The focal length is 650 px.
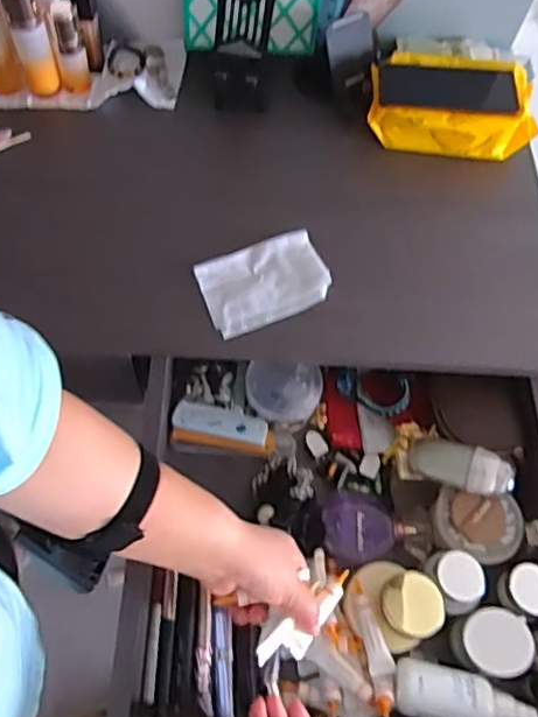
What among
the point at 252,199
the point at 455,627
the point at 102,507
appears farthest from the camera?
the point at 252,199

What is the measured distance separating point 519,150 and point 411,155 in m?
0.128

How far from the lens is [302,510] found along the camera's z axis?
2.256ft

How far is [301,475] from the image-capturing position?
0.727 m

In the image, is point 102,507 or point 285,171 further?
point 285,171

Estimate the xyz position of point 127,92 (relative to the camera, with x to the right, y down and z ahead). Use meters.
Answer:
(-0.184, -0.348, 0.805)

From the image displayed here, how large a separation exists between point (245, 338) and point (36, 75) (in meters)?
0.444

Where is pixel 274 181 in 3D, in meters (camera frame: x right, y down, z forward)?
(0.007, -0.217, 0.775)

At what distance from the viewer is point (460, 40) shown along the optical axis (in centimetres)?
85.1

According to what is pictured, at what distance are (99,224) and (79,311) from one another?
0.109m

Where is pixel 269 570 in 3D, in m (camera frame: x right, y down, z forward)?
(-0.002, 0.162, 0.532)

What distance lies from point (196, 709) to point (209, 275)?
1.370ft

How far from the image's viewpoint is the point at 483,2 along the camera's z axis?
0.815 metres

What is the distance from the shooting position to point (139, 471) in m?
0.464

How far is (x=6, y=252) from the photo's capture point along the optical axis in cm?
70.2

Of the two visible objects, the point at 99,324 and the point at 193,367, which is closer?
the point at 99,324

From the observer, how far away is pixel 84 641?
4.069ft

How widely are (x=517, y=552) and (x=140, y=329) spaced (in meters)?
0.432

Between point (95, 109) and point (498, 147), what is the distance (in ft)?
1.684

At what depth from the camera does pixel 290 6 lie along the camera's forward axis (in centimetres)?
76.5

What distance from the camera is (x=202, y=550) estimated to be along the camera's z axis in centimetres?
50.0

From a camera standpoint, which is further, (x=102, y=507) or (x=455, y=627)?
(x=455, y=627)

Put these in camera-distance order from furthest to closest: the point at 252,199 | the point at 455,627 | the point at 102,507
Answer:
the point at 252,199, the point at 455,627, the point at 102,507
